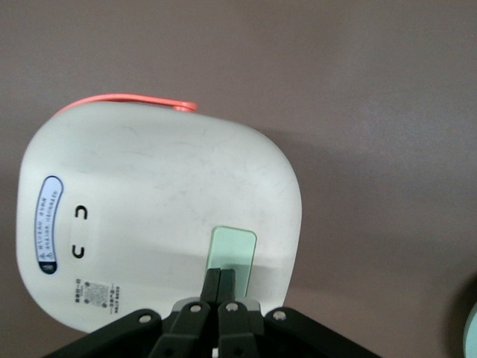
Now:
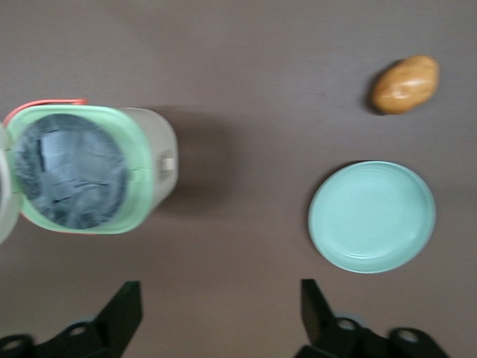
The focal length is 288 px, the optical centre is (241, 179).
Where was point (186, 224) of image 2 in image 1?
hidden
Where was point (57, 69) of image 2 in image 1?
[128, 57]
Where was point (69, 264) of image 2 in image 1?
hidden
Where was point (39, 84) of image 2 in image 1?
[97, 74]
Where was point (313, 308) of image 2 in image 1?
on the gripper
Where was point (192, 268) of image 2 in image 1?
out of view
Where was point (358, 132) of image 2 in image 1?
out of view
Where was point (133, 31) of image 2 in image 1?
[248, 21]
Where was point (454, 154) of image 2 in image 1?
out of view
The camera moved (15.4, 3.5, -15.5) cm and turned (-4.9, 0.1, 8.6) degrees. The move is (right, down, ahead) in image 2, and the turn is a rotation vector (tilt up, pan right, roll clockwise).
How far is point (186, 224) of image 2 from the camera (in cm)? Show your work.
Match in image 1: hidden, so can't triangulate
Depth by eye ~ 52.7 cm
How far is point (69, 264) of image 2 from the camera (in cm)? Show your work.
Match in image 1: hidden, so can't triangulate
Depth by eye ~ 56.7 cm
